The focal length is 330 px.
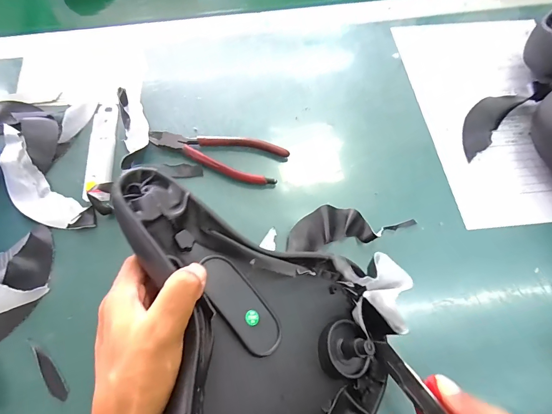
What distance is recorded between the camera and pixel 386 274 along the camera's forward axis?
0.844ft

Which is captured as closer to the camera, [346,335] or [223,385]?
[223,385]

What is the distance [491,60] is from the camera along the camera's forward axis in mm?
482

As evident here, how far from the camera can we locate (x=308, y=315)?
24.9 centimetres

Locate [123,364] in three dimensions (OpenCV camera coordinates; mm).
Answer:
(-83, 85, 169)

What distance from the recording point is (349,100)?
413mm

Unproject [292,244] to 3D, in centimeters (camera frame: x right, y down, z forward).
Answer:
(1.5, 3.8, 33.0)

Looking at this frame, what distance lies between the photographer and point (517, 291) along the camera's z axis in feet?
1.13

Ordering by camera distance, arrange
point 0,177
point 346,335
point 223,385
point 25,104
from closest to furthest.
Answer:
point 223,385 < point 346,335 < point 0,177 < point 25,104

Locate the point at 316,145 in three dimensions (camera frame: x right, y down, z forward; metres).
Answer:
(0.046, -0.071, 0.386)

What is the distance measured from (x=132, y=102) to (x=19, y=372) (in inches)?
11.69

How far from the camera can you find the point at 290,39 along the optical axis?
1.467 feet

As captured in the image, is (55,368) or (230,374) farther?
(55,368)

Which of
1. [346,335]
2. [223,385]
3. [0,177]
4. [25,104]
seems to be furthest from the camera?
[25,104]

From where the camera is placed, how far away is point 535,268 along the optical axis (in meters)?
0.36

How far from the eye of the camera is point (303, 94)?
0.41m

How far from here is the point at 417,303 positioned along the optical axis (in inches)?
13.06

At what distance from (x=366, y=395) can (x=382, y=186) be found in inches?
8.16

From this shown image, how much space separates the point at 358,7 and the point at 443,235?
35.6 centimetres

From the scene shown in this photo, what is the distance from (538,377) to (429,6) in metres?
0.48

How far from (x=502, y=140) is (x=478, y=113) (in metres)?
0.04

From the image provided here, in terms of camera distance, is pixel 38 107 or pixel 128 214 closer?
pixel 128 214

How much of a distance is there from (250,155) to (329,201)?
0.337ft
